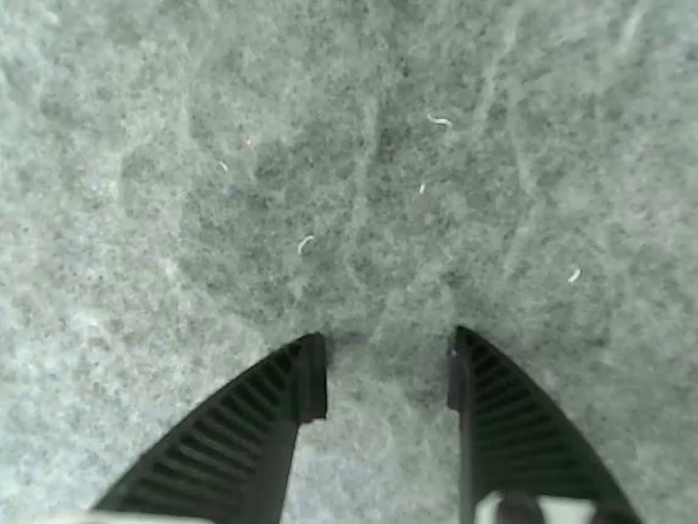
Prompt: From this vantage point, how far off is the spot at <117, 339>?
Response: Approx. 4.8 in.

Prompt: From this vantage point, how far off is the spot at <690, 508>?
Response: Approx. 5.0 in.

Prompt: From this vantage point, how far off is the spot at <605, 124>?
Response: Approx. 4.1 in.

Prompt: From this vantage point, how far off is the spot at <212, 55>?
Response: Approx. 4.1 in.

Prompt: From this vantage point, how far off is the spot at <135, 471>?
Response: Approx. 3.3 in.

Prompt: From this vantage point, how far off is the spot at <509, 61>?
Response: Approx. 4.0 in.

